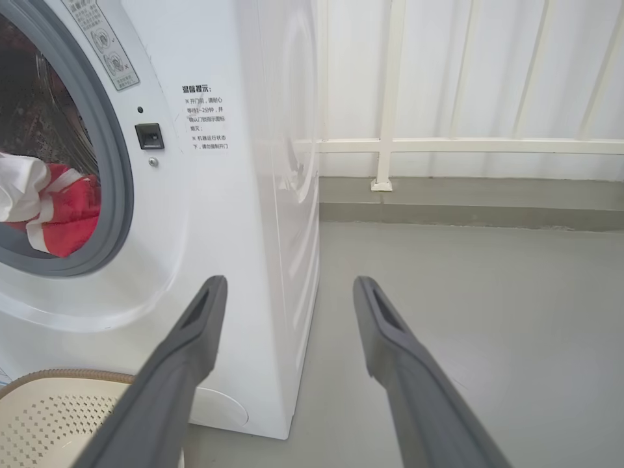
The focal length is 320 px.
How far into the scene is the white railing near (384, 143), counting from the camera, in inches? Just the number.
40

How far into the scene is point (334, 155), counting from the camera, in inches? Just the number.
44

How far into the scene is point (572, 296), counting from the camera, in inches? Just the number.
28

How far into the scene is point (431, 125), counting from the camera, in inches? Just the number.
41

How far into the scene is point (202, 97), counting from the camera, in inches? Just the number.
9

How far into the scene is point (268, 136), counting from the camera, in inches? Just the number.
10

